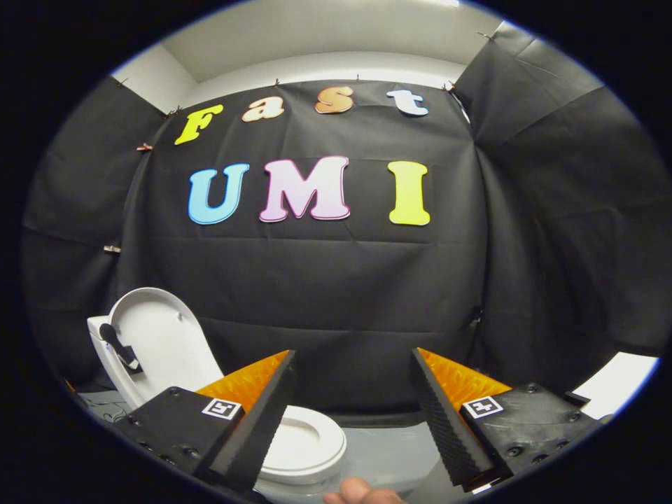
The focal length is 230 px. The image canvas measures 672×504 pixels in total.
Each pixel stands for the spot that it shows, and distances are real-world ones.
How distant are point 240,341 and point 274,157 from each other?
0.93m

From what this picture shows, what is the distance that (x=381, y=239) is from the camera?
83.2 cm

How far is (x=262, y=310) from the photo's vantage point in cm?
81.9

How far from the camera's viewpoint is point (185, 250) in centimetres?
90.1

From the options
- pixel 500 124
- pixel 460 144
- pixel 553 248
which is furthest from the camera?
pixel 460 144

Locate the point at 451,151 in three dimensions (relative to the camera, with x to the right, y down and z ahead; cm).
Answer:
(53.4, -55.7, 89.2)

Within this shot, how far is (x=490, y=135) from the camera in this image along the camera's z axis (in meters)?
0.76

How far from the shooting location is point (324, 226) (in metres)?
0.86

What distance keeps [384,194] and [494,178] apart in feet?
1.73

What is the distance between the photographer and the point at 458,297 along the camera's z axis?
2.536 feet

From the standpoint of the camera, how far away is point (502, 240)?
2.428ft

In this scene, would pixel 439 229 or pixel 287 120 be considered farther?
pixel 287 120

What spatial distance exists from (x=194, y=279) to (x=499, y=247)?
1287mm

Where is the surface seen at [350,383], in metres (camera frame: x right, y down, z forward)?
(0.044, 0.579, 0.750)

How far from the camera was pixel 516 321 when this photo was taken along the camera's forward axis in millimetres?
612

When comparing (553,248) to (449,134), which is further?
(449,134)

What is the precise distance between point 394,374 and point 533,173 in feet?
3.33
